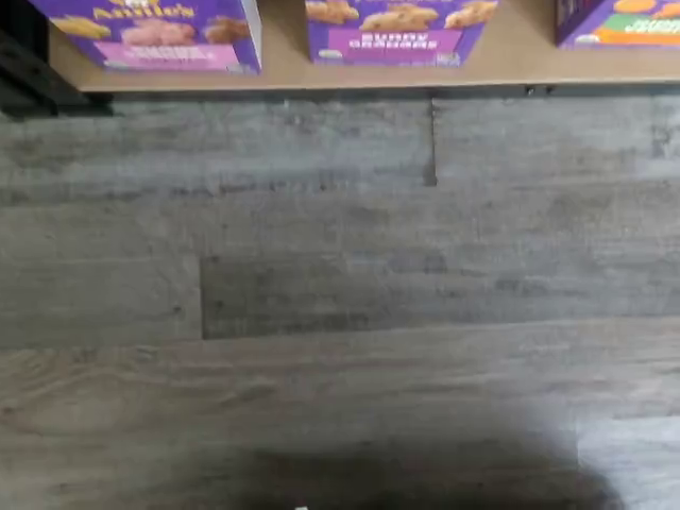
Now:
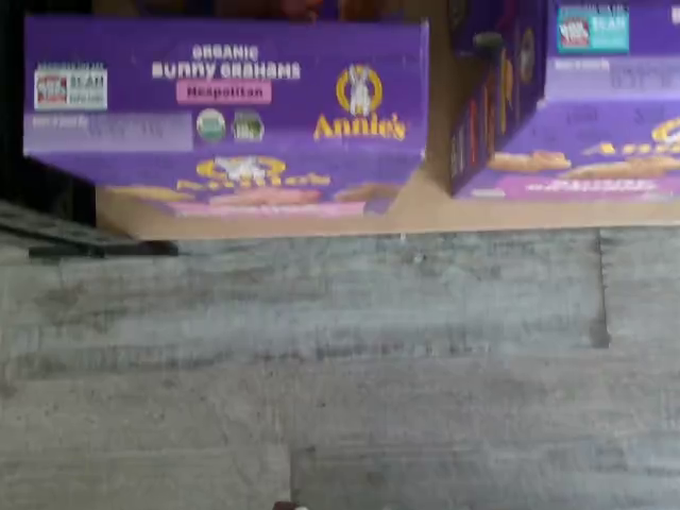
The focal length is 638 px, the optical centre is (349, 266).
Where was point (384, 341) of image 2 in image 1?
[271, 181]
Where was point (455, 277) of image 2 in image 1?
[325, 135]
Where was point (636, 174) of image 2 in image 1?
[410, 26]
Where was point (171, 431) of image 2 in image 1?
[110, 246]
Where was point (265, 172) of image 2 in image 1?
[148, 1]
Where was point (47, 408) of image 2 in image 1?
[15, 228]
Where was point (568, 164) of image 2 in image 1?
[356, 12]
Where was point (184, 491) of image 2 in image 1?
[120, 289]
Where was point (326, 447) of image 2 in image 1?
[227, 258]
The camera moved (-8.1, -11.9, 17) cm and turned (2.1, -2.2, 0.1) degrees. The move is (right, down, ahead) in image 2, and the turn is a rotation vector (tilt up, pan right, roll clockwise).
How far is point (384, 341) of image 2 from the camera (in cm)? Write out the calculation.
Match in image 1: (271, 181)
Lens distortion: small
With the camera's turn undone = (271, 181) rotated by (-2.1, 2.2, -0.1) degrees = (296, 205)
Parallax in y = 205 - 341 = -136 px
Pixels from centre = 205 - 266 = -61 px
Depth = (focal length * move down - pixels from centre * move ahead) / parallax = (638 * (-11.9) - (-61) * 17) / (-136) = (-7592.2 - (-1037)) / (-136) = -6555.2 / (-136) = 48.2 cm
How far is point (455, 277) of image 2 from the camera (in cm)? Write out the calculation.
Match in image 1: (325, 135)
Lens distortion: small
With the camera's turn undone = (325, 135) rotated by (-2.1, 2.2, -0.1) degrees = (349, 159)
Parallax in y = 159 - 277 = -118 px
Pixels from centre = 159 - 266 = -107 px
Depth = (focal length * move down - pixels from centre * move ahead) / parallax = (638 * (-11.9) - (-107) * 17) / (-118) = (-7592.2 - (-1819)) / (-118) = -5773.2 / (-118) = 48.9 cm
